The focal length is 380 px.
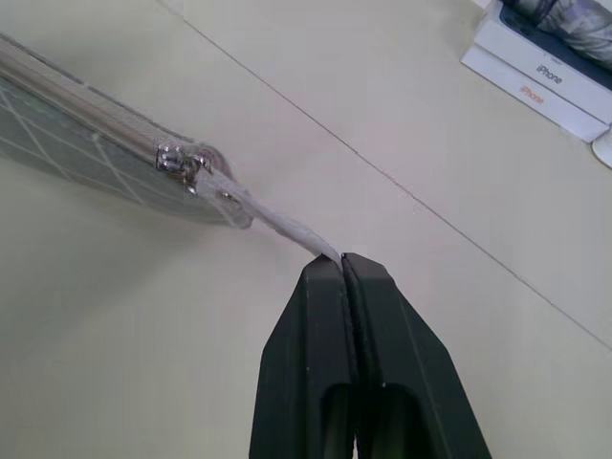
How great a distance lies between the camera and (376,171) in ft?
0.993

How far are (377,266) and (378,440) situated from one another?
36 millimetres

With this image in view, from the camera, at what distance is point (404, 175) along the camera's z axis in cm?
31.0

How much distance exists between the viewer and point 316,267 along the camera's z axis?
85mm

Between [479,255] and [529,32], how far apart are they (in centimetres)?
27.4

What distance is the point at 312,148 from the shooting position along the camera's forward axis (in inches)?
11.64

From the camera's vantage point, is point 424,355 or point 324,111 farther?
point 324,111

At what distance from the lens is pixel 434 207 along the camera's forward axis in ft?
0.990

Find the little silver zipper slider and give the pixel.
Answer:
(179, 157)

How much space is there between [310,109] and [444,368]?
28.5 cm

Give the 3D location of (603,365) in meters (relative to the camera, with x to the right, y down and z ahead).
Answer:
(0.224, 0.101, 0.275)

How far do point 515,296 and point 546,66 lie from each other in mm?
271

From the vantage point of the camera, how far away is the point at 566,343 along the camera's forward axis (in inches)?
10.80

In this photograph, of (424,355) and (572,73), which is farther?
(572,73)

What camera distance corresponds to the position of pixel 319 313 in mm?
68

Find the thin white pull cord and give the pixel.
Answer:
[277,221]

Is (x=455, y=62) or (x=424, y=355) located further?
(x=455, y=62)

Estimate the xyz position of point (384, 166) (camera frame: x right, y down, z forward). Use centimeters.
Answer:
(6.9, -5.2, 30.9)

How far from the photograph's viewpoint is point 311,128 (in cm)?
30.7
